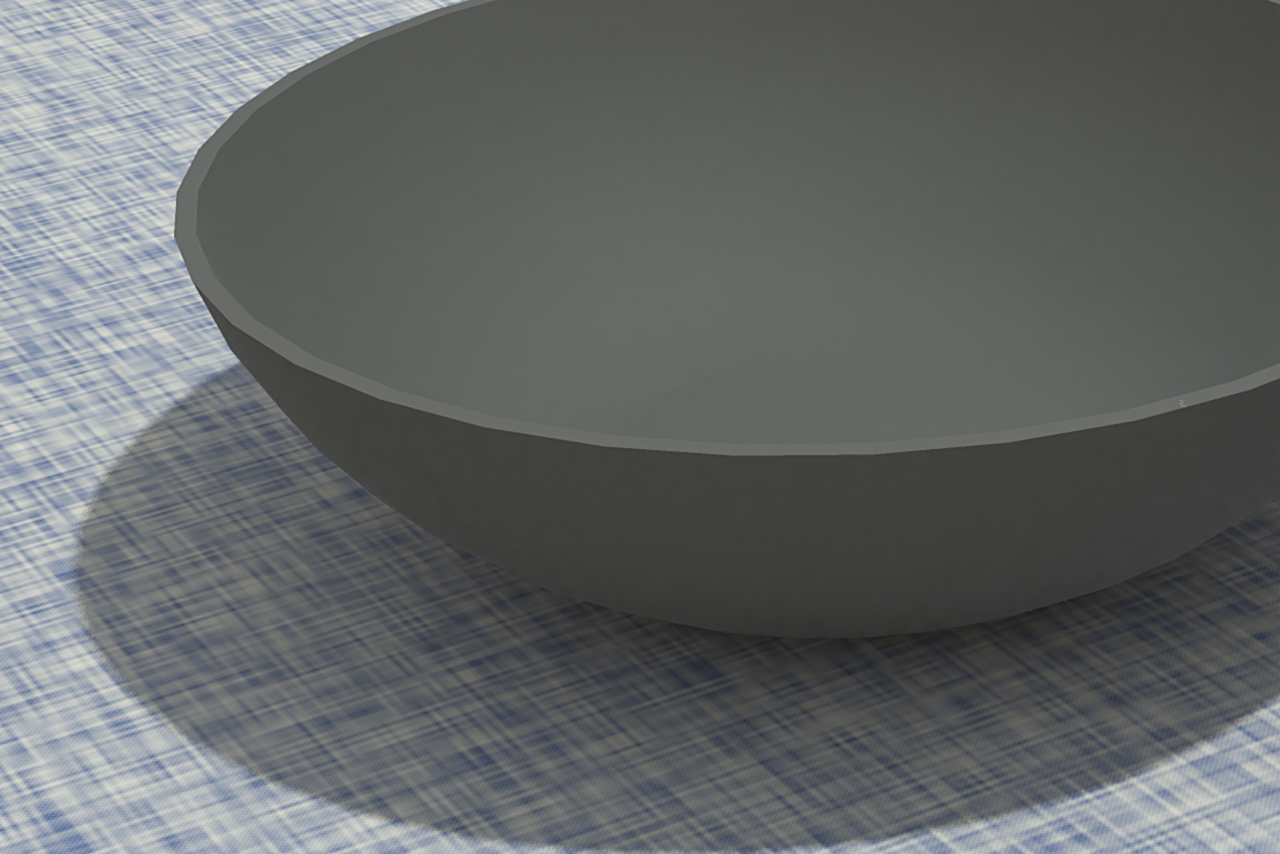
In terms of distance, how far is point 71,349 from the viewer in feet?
1.93

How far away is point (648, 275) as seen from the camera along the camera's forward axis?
57.2cm

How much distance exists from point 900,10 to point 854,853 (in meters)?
0.18

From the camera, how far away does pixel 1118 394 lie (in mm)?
542

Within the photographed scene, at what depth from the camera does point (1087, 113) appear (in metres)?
0.57

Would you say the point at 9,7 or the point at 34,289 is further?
the point at 9,7

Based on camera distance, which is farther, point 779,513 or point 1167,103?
point 1167,103

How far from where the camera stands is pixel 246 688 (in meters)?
0.49

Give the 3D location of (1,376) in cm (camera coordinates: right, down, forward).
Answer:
(-10.2, -0.8, 58.1)

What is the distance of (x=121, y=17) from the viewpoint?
2.400 feet

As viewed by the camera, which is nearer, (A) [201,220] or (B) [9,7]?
(A) [201,220]

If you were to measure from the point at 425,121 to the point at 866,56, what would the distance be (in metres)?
0.07

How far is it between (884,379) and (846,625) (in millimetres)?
96

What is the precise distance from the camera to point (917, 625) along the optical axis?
466 mm

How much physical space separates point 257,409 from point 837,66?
0.356ft

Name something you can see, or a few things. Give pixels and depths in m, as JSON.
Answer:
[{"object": "bowl", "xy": [774, 293], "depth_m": 0.573}]

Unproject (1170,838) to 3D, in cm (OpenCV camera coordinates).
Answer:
(6.4, 5.0, 44.3)

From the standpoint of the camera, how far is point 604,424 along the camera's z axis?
1.784 ft
